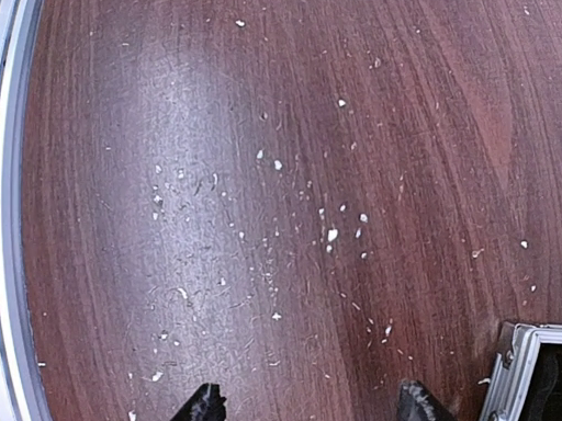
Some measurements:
Tell me the distance between the camera and the surface at (31, 78). Reply in plain English.
=> I'd estimate 8.2 in.
What depth would a depth sensor at the camera report for the surface at (55, 29)? Reply in plain English.
=> I'd say 8.2 in.
Camera distance of the surface at (234, 420)? Reply in plain English.
=> Estimated at 6.3 in.
please estimate depth for the surface at (341, 47)
Reply in plain English.
=> Close to 6.7 in.
